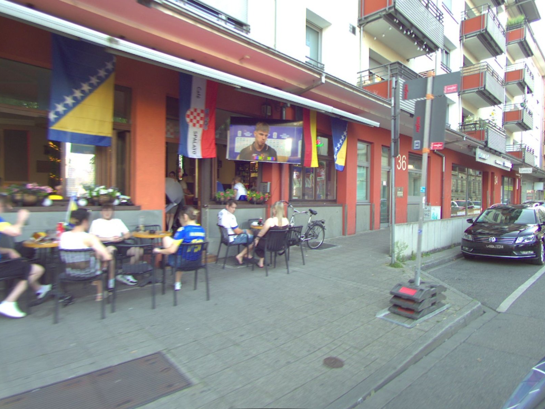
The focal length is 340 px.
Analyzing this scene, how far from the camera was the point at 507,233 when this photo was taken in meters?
8.30

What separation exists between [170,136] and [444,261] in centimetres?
733

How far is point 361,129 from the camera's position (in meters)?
11.1

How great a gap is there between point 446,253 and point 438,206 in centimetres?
668

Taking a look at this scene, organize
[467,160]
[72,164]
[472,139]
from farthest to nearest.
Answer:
[467,160]
[472,139]
[72,164]

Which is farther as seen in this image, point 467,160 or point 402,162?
point 467,160

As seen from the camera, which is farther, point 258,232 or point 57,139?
point 258,232

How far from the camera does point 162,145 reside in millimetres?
6405

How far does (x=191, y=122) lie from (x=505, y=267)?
7.62 m

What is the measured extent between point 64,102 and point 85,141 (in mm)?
599

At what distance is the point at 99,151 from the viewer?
593 centimetres

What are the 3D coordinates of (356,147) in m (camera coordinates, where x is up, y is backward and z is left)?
(2.01, -12.34, -3.09)

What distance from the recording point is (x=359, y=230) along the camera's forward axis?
445 inches

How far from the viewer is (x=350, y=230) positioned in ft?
35.3

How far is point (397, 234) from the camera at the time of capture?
7.89 m

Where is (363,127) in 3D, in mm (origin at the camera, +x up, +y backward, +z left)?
(2433, -11135, -2998)

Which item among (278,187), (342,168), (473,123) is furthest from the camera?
(473,123)

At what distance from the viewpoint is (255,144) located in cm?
776

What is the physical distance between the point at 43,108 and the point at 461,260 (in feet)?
31.7

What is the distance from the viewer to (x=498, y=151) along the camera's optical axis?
19.3 meters

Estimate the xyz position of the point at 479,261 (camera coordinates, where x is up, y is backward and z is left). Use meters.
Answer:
(-1.39, -8.60, -5.25)

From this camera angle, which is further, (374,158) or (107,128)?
(374,158)

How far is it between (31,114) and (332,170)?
821 cm
